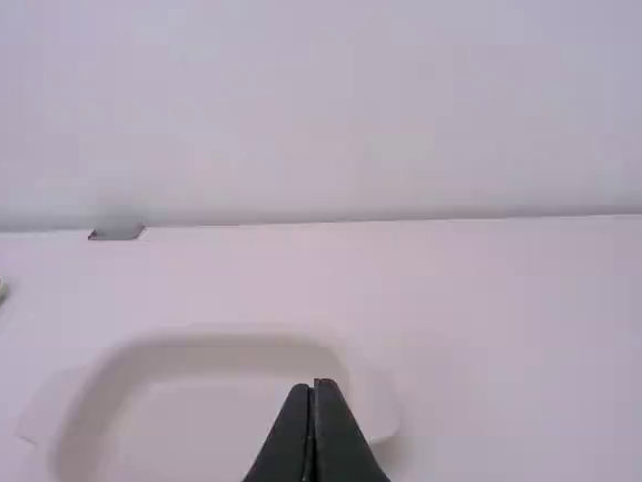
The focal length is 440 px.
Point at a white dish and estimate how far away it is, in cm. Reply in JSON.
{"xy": [166, 423], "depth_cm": 31.4}
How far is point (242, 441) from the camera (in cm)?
29.9
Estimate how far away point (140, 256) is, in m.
0.515
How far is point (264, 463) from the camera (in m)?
0.061
